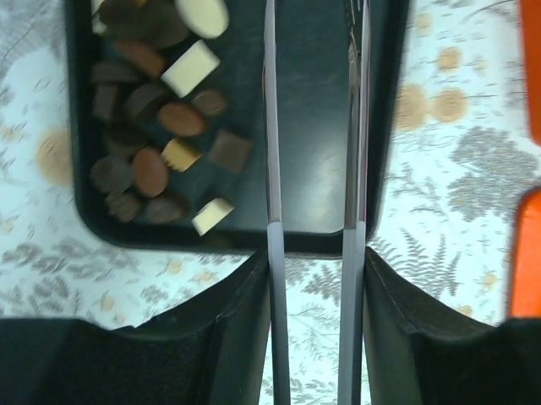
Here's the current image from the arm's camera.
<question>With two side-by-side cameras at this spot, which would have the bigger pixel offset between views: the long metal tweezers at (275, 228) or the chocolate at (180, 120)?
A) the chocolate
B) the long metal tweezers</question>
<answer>B) the long metal tweezers</answer>
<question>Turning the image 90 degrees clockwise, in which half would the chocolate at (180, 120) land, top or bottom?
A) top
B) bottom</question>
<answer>A) top</answer>
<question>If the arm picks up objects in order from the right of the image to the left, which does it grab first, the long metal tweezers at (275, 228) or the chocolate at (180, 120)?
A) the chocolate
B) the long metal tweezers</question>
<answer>B) the long metal tweezers</answer>
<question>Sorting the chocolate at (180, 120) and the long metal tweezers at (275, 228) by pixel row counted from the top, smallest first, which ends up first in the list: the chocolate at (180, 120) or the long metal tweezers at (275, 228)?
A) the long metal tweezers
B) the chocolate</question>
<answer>B) the chocolate</answer>
